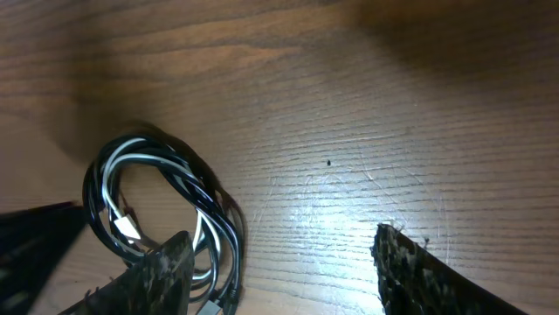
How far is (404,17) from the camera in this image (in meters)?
0.15

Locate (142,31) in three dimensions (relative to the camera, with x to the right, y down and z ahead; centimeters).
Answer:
(-9.7, -9.0, 20.3)

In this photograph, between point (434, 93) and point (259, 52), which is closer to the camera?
point (434, 93)

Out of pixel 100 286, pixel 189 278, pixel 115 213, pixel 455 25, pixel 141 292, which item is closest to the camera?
pixel 141 292

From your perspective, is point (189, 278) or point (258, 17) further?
point (258, 17)

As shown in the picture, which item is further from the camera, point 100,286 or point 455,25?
point 100,286

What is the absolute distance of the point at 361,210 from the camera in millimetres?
181

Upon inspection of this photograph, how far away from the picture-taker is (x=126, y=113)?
8.98 inches

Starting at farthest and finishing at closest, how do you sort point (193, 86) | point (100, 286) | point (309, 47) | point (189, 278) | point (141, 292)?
1. point (100, 286)
2. point (193, 86)
3. point (309, 47)
4. point (189, 278)
5. point (141, 292)

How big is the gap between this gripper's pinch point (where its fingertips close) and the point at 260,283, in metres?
0.15

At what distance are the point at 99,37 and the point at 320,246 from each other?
0.754 feet

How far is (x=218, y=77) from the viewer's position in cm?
19.1

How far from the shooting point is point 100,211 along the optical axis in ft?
0.84

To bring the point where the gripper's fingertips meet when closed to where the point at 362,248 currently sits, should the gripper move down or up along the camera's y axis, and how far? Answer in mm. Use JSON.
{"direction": "down", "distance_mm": 26}

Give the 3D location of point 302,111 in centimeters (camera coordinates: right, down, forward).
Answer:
(1.6, -2.8, 17.7)

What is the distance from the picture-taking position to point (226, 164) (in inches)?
8.16

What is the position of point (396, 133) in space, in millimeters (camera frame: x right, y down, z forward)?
(69, -13, 162)

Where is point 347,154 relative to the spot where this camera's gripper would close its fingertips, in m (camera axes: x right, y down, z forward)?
(0.043, -0.036, 0.080)

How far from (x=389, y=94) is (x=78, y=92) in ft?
0.82

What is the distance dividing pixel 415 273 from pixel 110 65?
0.25 metres

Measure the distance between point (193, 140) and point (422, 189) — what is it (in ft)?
0.52

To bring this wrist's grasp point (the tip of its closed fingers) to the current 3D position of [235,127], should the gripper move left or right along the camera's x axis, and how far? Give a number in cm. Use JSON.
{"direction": "left", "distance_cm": 2.8}

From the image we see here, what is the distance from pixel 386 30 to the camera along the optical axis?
0.15 m

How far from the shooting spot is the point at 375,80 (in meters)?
0.16

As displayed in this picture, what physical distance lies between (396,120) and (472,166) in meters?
0.05

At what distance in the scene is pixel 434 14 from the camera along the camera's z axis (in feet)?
0.46

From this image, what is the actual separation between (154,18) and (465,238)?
245mm
